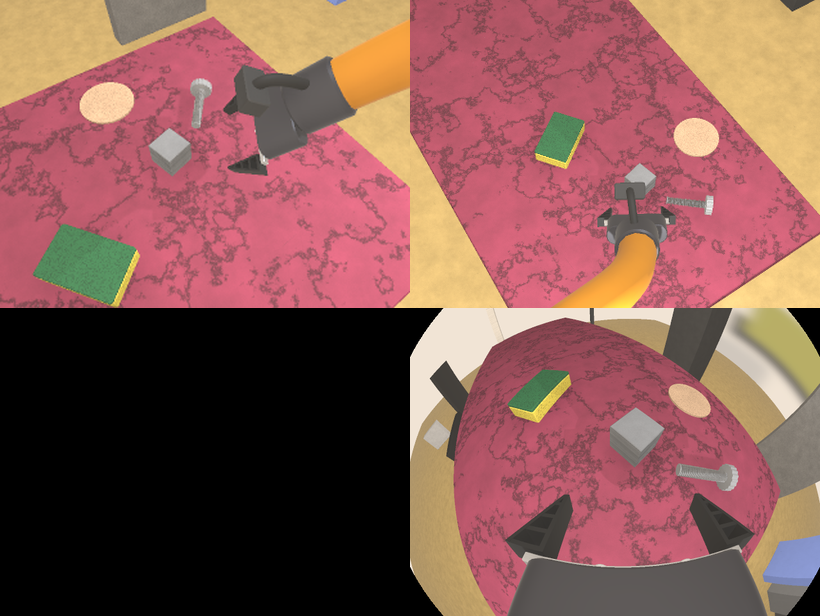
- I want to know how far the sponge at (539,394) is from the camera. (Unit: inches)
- 7.6 in.
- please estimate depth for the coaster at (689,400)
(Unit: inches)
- 9.5 in.
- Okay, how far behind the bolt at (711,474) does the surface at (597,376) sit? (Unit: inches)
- 4.2 in.
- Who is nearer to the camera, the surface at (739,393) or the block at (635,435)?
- The block at (635,435).
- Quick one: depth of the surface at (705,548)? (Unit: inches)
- 5.5 in.
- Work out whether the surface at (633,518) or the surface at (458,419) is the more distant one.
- The surface at (458,419).
